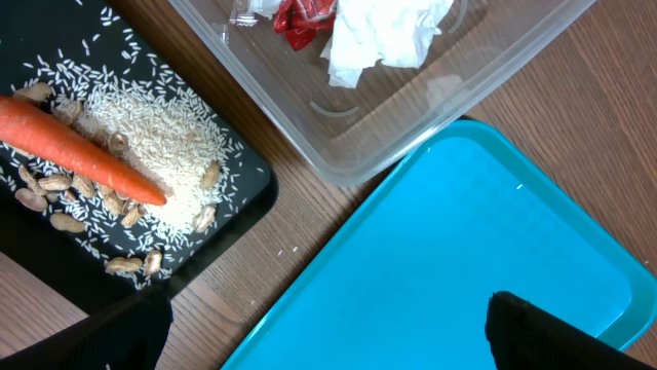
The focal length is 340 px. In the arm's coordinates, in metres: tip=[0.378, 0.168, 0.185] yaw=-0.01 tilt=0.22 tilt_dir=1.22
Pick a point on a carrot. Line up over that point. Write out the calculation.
Carrot: at (33, 132)
Where the gripper would land: (311, 170)
Gap right in the image ≈ -0.191 m
Gap up in the image ≈ 0.034 m
Image right, in the arm's axes = (cos(yaw), sin(yaw)) = (cos(-0.01), sin(-0.01)) = (1.000, -0.010)
Image up, in the arm's axes = (-sin(yaw), cos(yaw)) = (0.010, 1.000)
Move = gap right · image right + gap up · image up = -0.191 · (1.000, -0.010) + 0.034 · (0.010, 1.000) = (-0.191, 0.036) m
New position = tip + move = (0.378, 0.168) + (-0.191, 0.036) = (0.187, 0.204) m
Length of the move = √((-0.191)² + 0.036²) = 0.194 m
Already lined up (within 0.02 m)? 0.194 ≥ 0.02, so no
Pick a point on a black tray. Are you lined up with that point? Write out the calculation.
Black tray: at (46, 26)
Where the gripper would land: (311, 170)
Gap right in the image ≈ -0.189 m
Gap up in the image ≈ 0.106 m
Image right, in the arm's axes = (cos(yaw), sin(yaw)) = (cos(-0.01), sin(-0.01)) = (1.000, -0.010)
Image up, in the arm's axes = (-sin(yaw), cos(yaw)) = (0.010, 1.000)
Move = gap right · image right + gap up · image up = -0.189 · (1.000, -0.010) + 0.106 · (0.010, 1.000) = (-0.188, 0.108) m
New position = tip + move = (0.378, 0.168) + (-0.188, 0.108) = (0.190, 0.276) m
Length of the move = √((-0.188)² + 0.108²) = 0.217 m
Lined up (within 0.02 m)? 0.217 ≥ 0.02, so no
